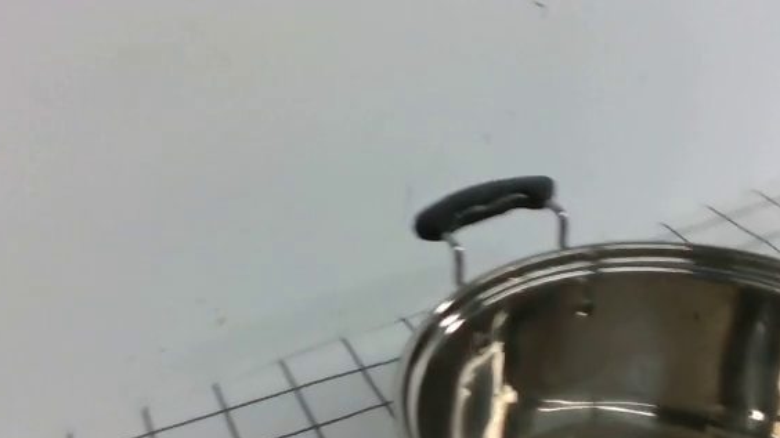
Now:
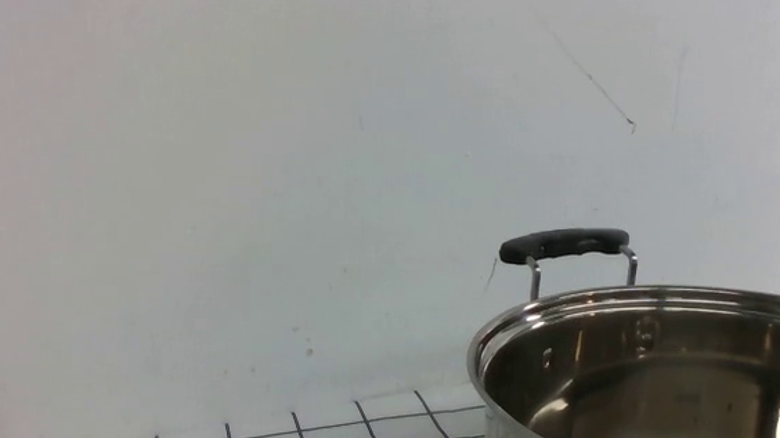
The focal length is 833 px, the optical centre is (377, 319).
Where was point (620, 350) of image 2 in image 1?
[561, 315]
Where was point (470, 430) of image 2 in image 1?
hidden
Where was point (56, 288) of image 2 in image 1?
out of view
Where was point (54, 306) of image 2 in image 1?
out of view
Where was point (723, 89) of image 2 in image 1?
out of view
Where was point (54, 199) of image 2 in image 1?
out of view
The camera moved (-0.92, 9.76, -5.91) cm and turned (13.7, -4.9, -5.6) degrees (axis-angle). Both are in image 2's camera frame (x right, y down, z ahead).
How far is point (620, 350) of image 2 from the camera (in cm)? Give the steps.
In image 1: (561, 315)
Lens distortion: small
Without the rotation = (561, 315) rotated by (-13.7, 4.9, 5.6) degrees = (634, 543)
Disparity in y = 543 - 350 = 193 px
Pixels from centre = 543 - 319 = 224 px
Depth = (focal length * move down - pixels from centre * move ahead) / disparity = (833 * 9.76 - 224 * (-5.91)) / 193 = (8130.08 - (-1323.84)) / 193 = 9453.92 / 193 = 49.0 cm
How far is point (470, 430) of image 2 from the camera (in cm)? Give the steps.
In image 1: hidden, so can't triangulate
Depth by eye ~ 56.5 cm
